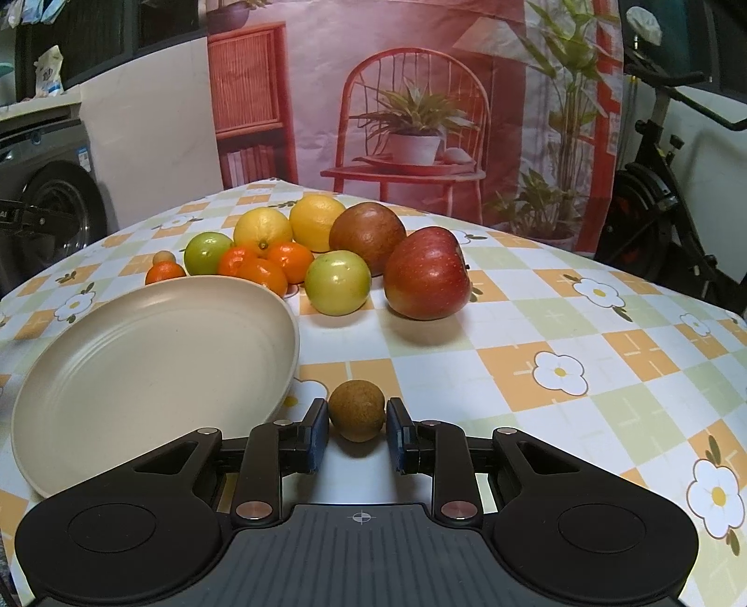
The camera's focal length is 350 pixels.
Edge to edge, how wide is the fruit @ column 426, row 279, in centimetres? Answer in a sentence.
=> Side to side, the width of the fruit @ column 426, row 279 is about 5.5 cm.
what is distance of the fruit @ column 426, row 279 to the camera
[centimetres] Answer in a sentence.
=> The fruit @ column 426, row 279 is at a depth of 20.7 cm.
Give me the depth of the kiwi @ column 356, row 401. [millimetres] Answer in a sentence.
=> Looking through the camera, the kiwi @ column 356, row 401 is about 137 mm away.
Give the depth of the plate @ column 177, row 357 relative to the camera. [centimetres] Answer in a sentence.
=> From the viewpoint of this photo, the plate @ column 177, row 357 is 21.1 cm away.
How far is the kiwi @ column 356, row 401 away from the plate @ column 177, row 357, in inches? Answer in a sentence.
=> The estimated distance from the plate @ column 177, row 357 to the kiwi @ column 356, row 401 is 5.6 in.
